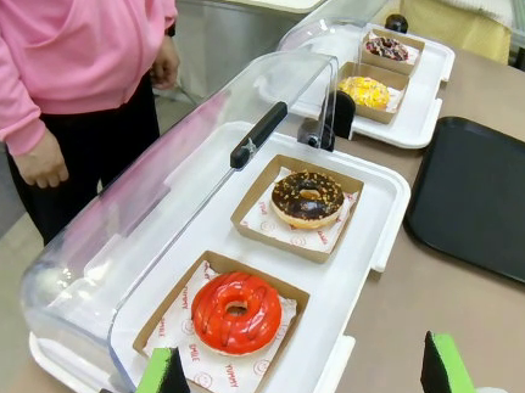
The way the black tray seen at <490, 206> must go, vertically in the frame, to land at the donut seen at <235, 309> is down.
Carrying the black tray seen at <490, 206> to the donut seen at <235, 309> means a horizontal move to the left in the frame.
